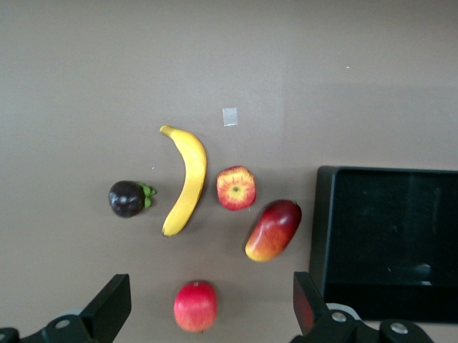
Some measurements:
Relative to my fingers, the banana seen at (189, 146) is on my left.
Straight-line range from the fingertips to the apple seen at (196, 300): 34 centimeters.
In the gripper's forward direction, the gap from the tips to the banana seen at (189, 146) measures 30 centimeters.
